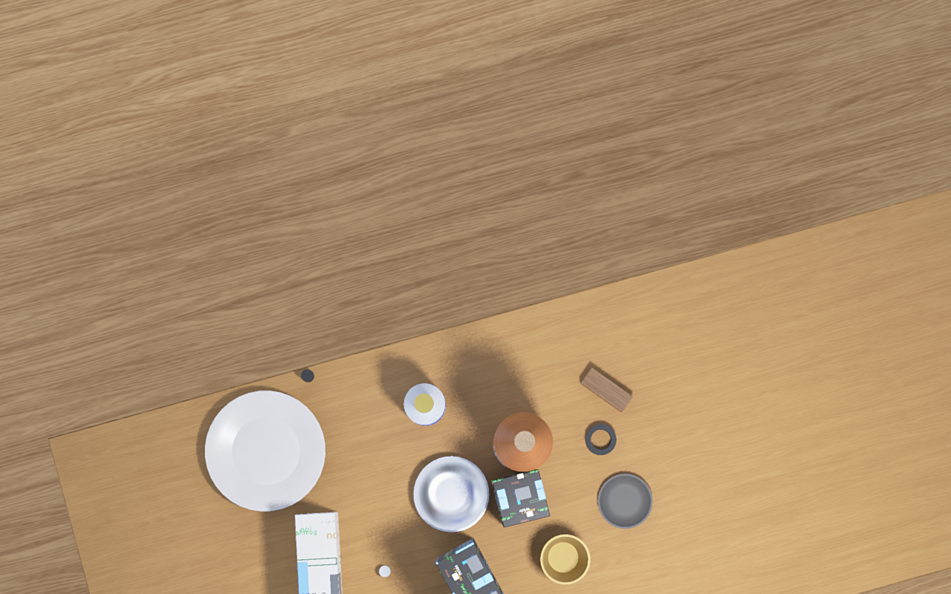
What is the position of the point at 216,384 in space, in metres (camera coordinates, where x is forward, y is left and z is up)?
(4.805, 0.511, -0.174)

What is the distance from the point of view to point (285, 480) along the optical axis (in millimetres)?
3843

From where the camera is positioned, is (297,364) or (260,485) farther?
(297,364)

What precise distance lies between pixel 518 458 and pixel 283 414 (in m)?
0.45

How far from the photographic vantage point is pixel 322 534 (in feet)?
12.30

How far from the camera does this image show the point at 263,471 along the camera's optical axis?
151.39 inches

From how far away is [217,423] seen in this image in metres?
3.84

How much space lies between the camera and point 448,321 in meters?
4.81

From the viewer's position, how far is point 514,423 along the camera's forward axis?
11.801 ft

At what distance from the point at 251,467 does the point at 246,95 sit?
1.21 meters

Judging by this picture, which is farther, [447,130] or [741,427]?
[447,130]

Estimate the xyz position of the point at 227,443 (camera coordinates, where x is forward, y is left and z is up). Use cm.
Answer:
(384.5, 39.1, -23.2)

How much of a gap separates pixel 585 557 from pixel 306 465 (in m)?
0.46

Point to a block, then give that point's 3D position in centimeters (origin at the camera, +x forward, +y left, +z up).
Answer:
[606, 390], at (383.3, -20.6, -14.7)

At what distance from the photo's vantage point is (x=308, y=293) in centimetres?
481.8

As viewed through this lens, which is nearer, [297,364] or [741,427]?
[741,427]

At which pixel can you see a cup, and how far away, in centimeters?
(565, 559), 383.6 centimeters

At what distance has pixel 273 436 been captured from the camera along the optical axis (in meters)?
3.85

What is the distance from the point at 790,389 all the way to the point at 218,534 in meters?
0.93
